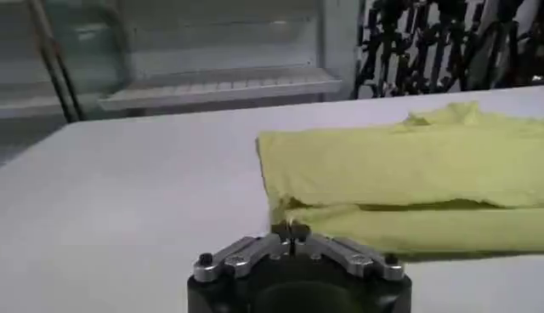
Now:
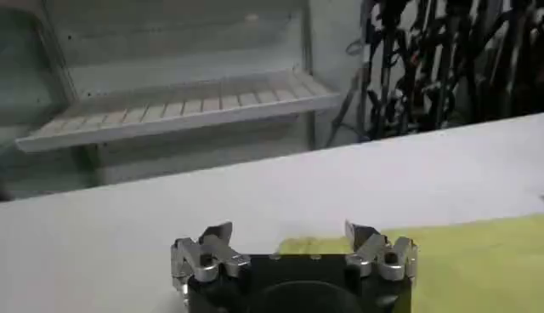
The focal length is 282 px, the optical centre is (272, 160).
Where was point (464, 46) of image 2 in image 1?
[457, 49]
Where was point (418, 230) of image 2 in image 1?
[351, 132]
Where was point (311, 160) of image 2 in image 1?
[303, 107]
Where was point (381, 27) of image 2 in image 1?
[382, 30]
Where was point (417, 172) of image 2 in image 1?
[365, 113]
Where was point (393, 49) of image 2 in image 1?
[391, 49]
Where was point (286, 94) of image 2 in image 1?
[300, 80]
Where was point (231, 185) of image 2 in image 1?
[252, 115]
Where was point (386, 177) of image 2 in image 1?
[345, 114]
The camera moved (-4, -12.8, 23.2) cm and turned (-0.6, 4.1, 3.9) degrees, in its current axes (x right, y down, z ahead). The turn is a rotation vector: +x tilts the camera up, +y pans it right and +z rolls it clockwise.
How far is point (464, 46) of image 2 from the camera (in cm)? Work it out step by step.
In image 1: (457, 49)
Lens distortion: small
With the camera's turn undone = (457, 49) rotated by (0.6, -4.1, -3.9) degrees = (422, 39)
Shift in x = 422 - 464 = -42 px
Pixels from centre = 422 - 272 = 150 px
Depth = (focal length × move right - pixels from centre × move ahead) / shift = (282 × (-4) - 150 × 23.2) / (-42) = (-1128 - 3480) / (-42) = -4608 / (-42) = 109.7 cm
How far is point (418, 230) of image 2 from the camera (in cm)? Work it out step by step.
In image 1: (351, 132)
Lens distortion: small
With the camera's turn undone = (351, 132) rotated by (0.6, -4.1, -3.9) degrees = (328, 125)
Shift in y = 125 - 230 = -105 px
Pixels from centre = 125 - 160 = -35 px
Depth = (focal length × move down - pixels from centre × move ahead) / shift = (282 × (-12.8) - (-35) × 23.2) / (-105) = (-3609.6 - (-812)) / (-105) = -2797.6 / (-105) = 26.6 cm
